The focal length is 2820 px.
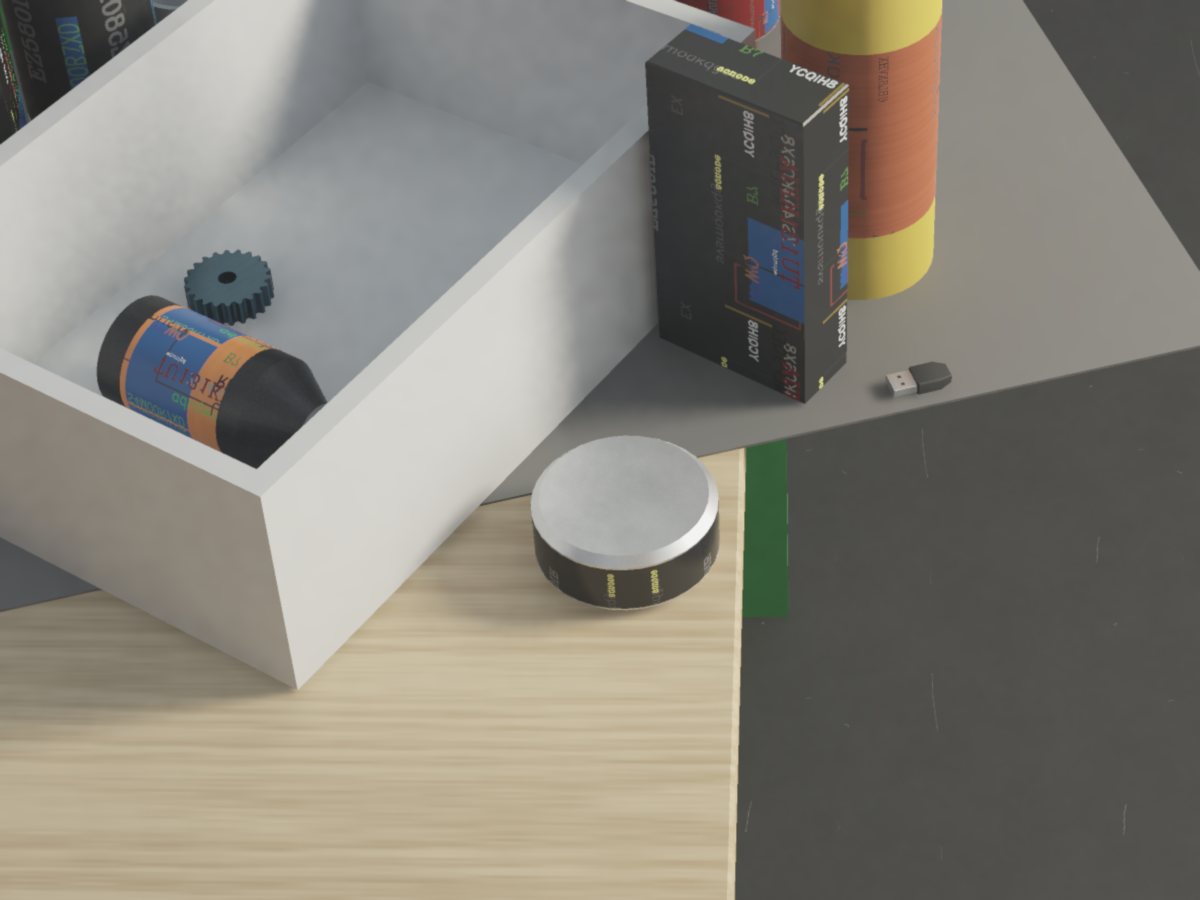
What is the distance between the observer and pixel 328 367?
139.3 centimetres

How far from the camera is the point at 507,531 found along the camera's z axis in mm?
1310

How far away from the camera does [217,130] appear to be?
1.464 metres

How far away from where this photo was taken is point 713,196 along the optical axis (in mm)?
1309

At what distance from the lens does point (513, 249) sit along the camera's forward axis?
1.268 m

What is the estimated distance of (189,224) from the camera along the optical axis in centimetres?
147.4

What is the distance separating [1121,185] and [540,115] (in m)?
0.306

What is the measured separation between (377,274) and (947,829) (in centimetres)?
93.4

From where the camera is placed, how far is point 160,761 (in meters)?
1.221

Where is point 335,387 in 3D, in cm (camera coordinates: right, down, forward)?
(-12.9, -3.1, 138.2)

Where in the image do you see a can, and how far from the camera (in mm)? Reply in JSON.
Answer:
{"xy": [625, 522], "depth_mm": 1261}

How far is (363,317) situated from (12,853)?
1.162ft

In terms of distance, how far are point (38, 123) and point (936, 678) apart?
1155 mm

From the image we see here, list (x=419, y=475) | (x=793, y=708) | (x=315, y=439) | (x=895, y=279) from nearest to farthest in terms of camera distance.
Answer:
(x=315, y=439) → (x=419, y=475) → (x=895, y=279) → (x=793, y=708)

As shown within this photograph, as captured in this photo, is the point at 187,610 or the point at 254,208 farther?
the point at 254,208

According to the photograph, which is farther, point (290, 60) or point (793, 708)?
point (793, 708)

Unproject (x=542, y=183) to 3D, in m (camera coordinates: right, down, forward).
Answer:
(-0.030, -0.141, 1.489)

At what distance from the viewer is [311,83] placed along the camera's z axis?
1519 mm

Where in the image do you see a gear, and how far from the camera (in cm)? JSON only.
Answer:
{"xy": [229, 287], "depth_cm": 142.1}
